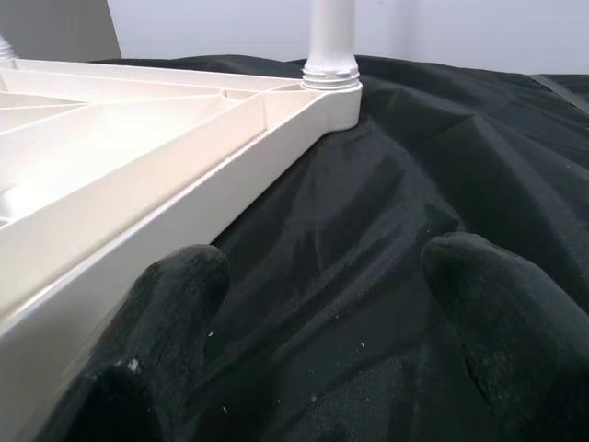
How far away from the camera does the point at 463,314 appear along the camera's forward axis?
8.2cm

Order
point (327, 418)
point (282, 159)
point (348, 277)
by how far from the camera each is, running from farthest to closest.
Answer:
point (282, 159), point (348, 277), point (327, 418)

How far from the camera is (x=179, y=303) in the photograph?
2.75 inches

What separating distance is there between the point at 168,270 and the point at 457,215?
0.160m

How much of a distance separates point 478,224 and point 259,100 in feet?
0.512

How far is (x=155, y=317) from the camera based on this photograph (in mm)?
64

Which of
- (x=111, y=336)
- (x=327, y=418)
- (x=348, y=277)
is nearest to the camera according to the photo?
(x=111, y=336)

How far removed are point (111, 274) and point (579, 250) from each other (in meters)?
0.162

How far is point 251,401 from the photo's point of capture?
111mm

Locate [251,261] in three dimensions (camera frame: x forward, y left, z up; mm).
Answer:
(164, 19, -20)

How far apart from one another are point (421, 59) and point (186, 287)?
0.468m

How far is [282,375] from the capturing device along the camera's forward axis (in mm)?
118

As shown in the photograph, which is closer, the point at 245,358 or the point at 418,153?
the point at 245,358

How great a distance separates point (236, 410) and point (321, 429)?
2.5cm

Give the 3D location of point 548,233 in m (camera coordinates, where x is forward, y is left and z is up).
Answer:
(0.149, -0.102, -0.007)

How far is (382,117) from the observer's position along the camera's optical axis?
0.310 meters

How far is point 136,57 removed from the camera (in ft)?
1.843

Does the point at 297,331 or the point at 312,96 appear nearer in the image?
the point at 297,331

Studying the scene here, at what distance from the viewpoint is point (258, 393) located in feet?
0.371

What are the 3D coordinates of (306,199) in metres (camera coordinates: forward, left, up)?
(0.207, -0.006, 0.009)

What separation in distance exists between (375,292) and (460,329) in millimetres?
62

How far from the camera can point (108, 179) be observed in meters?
0.142
